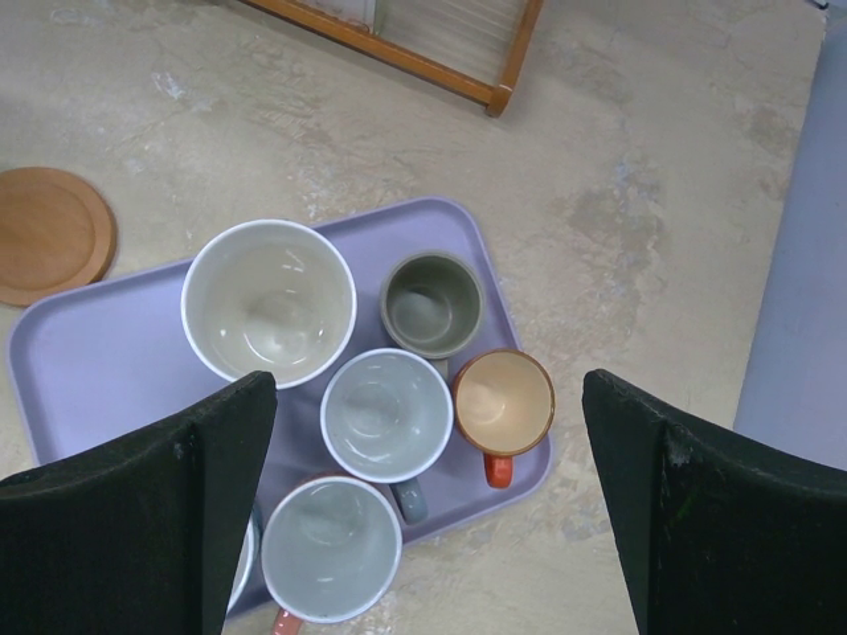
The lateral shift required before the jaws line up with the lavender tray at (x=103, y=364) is 20.5 cm to the left.
